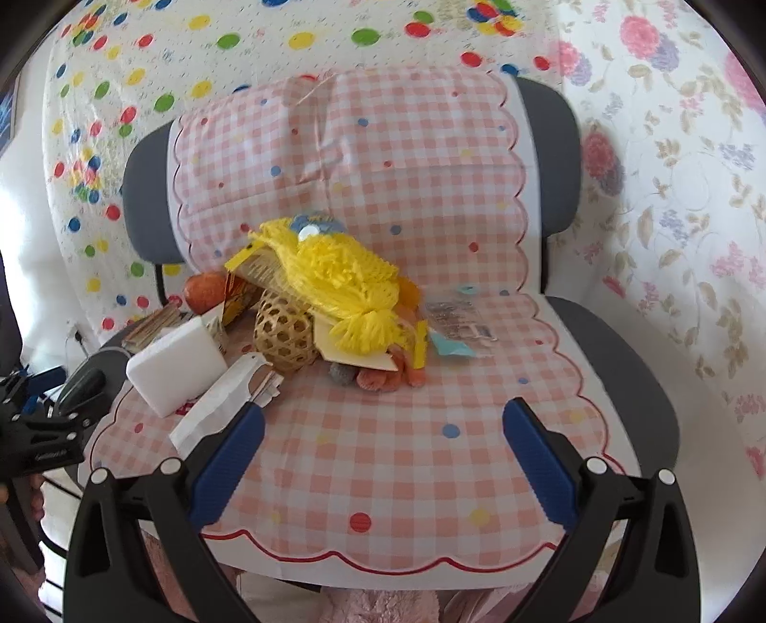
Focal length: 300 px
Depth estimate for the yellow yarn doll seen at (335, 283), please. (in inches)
9.3
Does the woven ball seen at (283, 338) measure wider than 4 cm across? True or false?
True
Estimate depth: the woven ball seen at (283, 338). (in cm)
26.8
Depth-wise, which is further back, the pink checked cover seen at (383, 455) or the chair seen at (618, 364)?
chair
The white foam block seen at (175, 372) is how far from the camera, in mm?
238
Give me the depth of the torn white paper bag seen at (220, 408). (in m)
0.231
